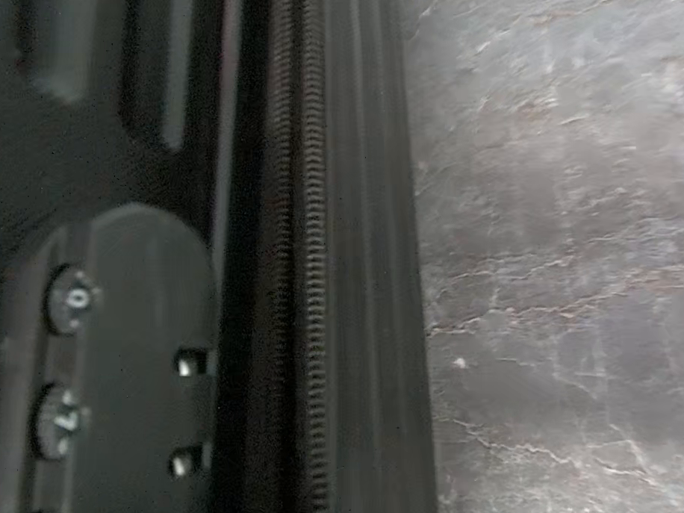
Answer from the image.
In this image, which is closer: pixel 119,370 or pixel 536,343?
Pixel 119,370.
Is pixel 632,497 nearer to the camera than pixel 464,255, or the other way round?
Pixel 632,497.
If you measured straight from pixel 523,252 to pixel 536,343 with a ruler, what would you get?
3.6 cm.
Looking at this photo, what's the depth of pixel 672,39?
19.2 cm.
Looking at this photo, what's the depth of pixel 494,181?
21.4 cm.
